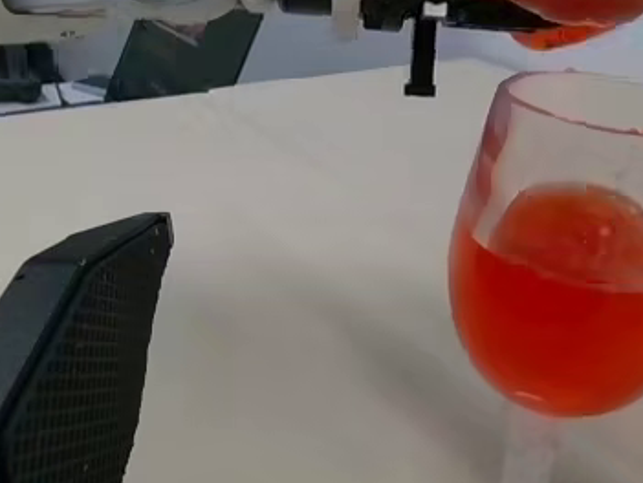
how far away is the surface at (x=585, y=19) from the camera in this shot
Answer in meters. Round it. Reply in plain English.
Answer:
The distance from the camera to the surface at (x=585, y=19) is 0.22 m.
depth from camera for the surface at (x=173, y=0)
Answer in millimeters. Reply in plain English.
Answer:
Along the camera's viewing axis, the surface at (x=173, y=0) is 253 mm out.
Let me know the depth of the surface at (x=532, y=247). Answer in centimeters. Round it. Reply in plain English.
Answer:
In camera coordinates, the surface at (x=532, y=247) has a depth of 18 cm.
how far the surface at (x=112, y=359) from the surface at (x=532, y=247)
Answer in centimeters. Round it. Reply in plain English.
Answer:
The distance of the surface at (x=112, y=359) from the surface at (x=532, y=247) is about 13 cm.
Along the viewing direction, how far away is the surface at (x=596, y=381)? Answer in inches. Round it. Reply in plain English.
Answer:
From the viewpoint of this photo, the surface at (x=596, y=381) is 7 in away.
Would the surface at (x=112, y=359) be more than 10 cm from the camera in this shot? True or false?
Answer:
false
